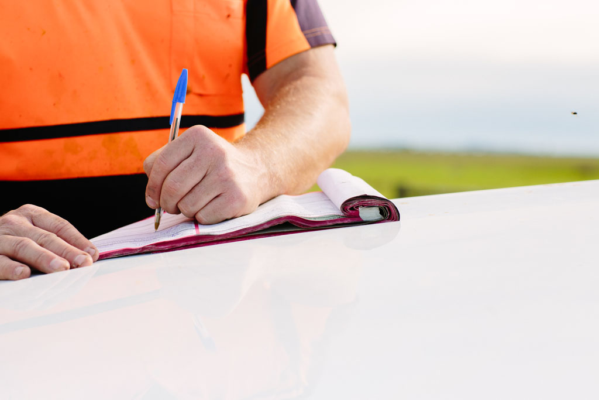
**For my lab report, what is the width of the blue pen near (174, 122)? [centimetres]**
0.7 cm

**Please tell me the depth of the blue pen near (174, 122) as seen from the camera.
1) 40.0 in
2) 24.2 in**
2

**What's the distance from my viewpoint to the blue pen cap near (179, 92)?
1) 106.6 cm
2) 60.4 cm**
2

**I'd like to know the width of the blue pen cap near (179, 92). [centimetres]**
1.0 cm

